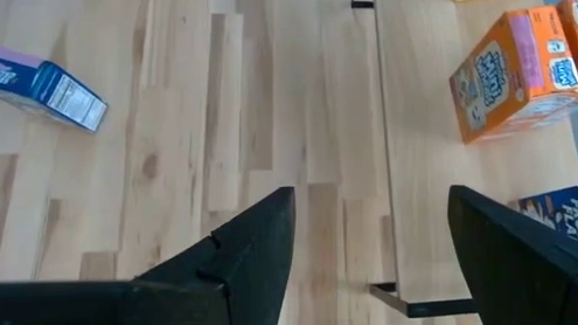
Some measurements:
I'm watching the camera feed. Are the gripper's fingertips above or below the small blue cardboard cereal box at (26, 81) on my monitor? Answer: below
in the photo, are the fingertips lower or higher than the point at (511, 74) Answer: lower
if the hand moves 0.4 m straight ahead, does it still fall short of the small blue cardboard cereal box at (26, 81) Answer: no
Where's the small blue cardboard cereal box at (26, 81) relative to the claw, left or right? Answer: left
